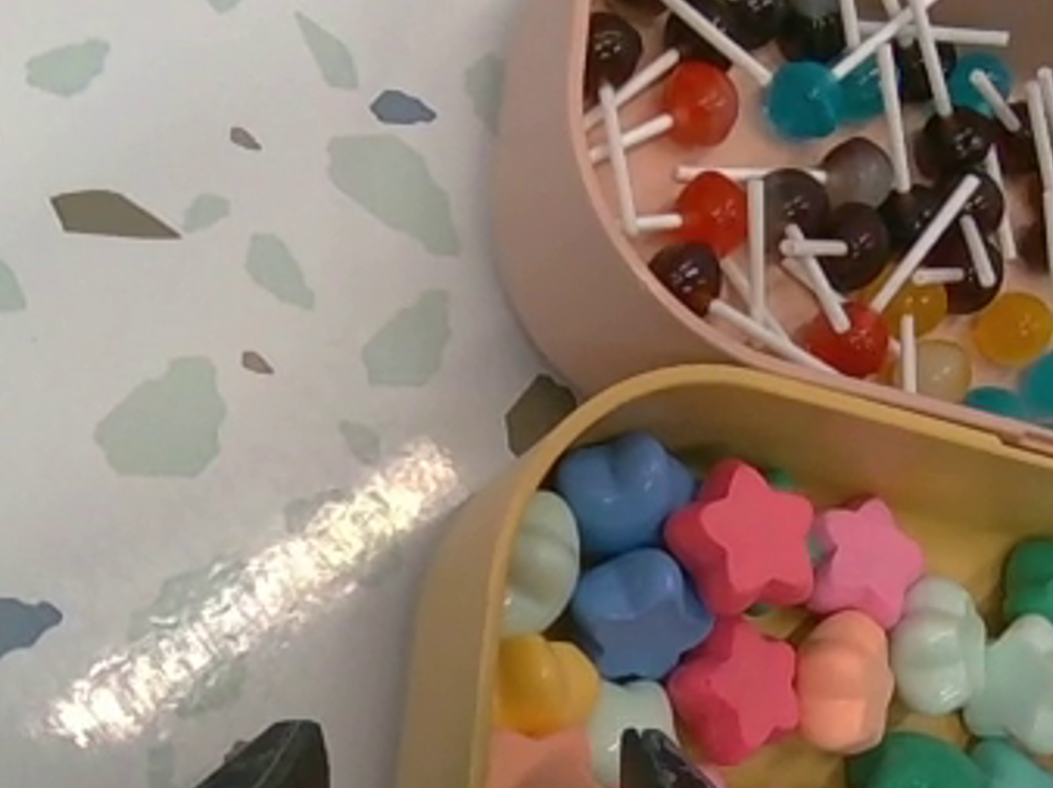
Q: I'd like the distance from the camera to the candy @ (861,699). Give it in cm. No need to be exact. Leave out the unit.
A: 20
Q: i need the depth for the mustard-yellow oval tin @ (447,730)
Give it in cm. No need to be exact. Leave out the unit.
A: 16
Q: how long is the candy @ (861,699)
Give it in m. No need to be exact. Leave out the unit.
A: 0.02
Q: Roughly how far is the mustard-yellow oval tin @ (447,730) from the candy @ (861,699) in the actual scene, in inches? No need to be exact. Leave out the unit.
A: 3
